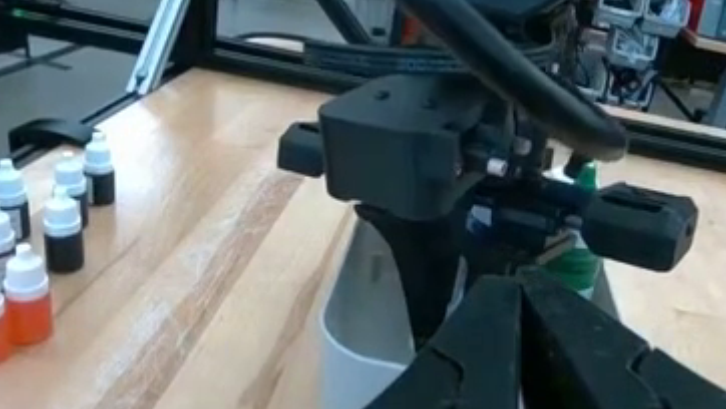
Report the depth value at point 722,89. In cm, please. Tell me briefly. Point 722,89 has a depth from the camera of 231.6 cm.
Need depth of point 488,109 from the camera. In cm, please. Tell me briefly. The range from the camera to point 488,109 is 21.3 cm.
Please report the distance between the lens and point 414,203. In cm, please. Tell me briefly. The camera is separated from point 414,203 by 20.7 cm.
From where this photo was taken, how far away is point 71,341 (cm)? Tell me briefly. The z-distance from the camera to point 71,341 is 34.1 cm.
